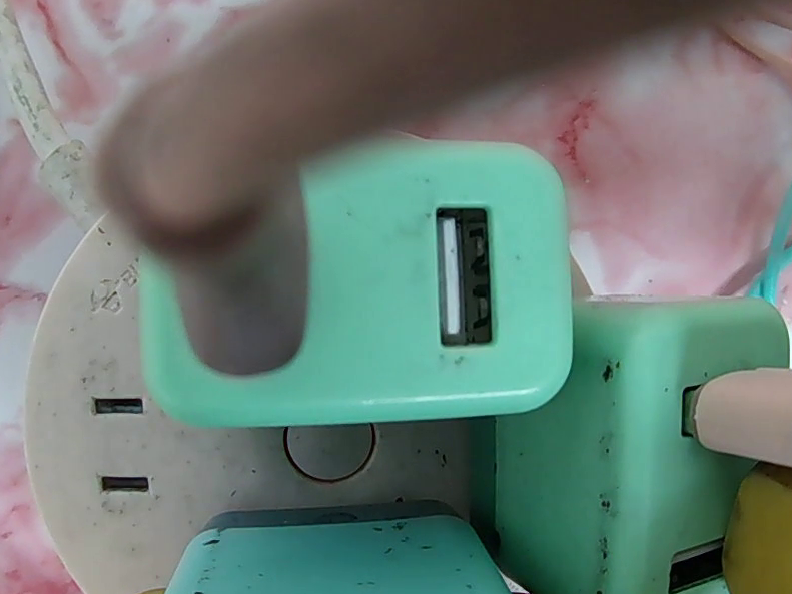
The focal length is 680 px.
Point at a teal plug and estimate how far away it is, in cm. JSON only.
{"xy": [439, 274], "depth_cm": 6.0}
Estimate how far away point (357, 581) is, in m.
0.067
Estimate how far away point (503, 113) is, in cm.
13.4
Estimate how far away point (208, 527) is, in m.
0.088
